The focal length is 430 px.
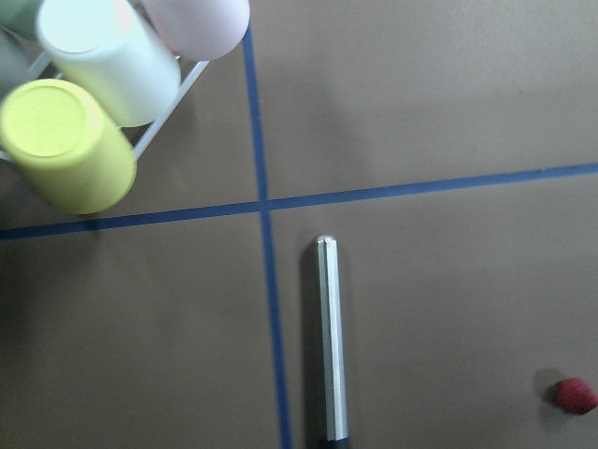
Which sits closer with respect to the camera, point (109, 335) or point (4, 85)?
point (4, 85)

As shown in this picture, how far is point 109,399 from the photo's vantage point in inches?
15.08

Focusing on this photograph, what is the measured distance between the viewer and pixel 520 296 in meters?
0.40

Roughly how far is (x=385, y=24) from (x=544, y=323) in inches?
12.58

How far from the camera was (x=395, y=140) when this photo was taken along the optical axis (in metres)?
0.41

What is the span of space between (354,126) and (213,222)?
0.16 m

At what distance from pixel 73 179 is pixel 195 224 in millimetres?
144

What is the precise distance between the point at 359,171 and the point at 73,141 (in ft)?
0.81

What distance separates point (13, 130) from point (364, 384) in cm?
32.8

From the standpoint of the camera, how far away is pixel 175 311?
0.39 m

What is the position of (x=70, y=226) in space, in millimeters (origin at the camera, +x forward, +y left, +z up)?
(399, 210, 0)

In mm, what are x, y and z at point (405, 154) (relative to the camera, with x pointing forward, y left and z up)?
(412, -101, 69)

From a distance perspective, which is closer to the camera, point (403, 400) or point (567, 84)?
point (403, 400)

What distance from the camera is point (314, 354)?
15.37 inches

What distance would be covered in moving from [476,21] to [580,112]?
135 millimetres

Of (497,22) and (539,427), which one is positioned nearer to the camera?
(539,427)

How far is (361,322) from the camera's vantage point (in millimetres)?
395

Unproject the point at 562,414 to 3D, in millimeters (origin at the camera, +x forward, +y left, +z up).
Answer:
(389, -237, -169)

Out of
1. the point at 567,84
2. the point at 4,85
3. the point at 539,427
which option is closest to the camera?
the point at 4,85

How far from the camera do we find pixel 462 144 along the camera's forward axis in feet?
1.36

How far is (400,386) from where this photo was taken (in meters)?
0.39

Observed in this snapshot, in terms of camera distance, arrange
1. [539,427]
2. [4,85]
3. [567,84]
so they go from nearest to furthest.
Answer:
[4,85]
[539,427]
[567,84]

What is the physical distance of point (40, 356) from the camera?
1.265 feet
